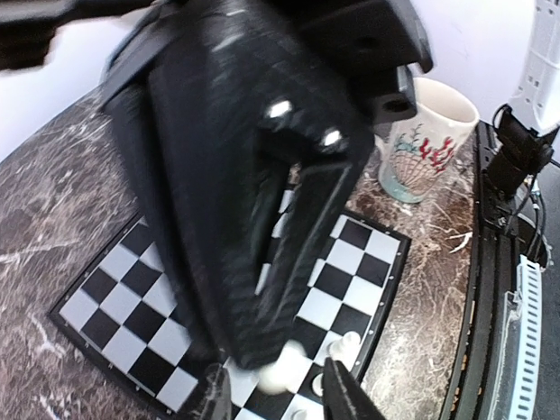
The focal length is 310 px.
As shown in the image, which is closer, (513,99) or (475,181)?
(513,99)

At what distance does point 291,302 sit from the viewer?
0.09m

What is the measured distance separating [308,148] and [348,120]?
0.050 ft

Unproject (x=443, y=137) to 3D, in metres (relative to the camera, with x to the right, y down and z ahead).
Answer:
(0.168, -0.075, 0.283)

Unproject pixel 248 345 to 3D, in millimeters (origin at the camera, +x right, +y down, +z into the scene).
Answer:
(-8, 37, 78)

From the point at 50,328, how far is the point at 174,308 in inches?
5.67

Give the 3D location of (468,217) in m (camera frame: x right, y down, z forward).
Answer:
(0.261, 0.010, 0.375)

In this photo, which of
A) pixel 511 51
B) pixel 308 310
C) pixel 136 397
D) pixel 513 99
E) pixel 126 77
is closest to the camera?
pixel 126 77

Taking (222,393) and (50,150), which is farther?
(50,150)

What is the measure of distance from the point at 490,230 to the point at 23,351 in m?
0.58

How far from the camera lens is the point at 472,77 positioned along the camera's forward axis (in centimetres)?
50.9

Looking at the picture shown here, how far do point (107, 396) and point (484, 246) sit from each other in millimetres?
458

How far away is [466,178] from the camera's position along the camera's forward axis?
1.398 ft

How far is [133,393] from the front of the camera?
0.670 feet

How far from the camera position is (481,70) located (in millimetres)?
490

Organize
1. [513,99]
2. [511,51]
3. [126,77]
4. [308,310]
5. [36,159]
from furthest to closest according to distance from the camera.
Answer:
[511,51], [36,159], [513,99], [308,310], [126,77]

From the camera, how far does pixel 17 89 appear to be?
38.1 cm

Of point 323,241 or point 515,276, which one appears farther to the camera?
point 515,276

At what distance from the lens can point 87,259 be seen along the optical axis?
0.29 metres

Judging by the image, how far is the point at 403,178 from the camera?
1.152 ft

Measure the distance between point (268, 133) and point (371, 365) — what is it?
0.26 meters

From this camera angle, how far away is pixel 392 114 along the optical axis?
0.293ft

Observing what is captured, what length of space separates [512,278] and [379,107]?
374 millimetres
